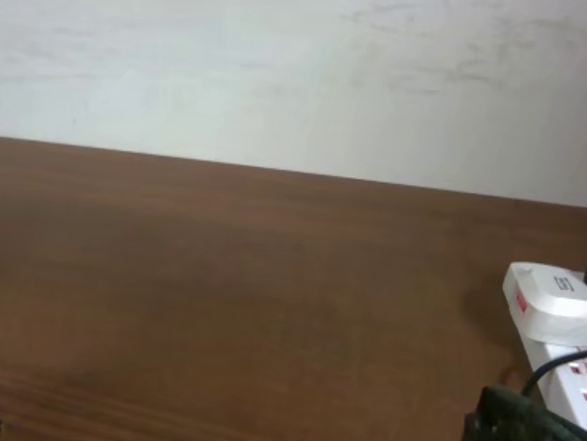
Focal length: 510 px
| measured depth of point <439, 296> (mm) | 433 |
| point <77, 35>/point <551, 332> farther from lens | point <77, 35> |
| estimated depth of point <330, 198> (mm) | 577 |
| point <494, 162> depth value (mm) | 605 |
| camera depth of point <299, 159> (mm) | 626 |
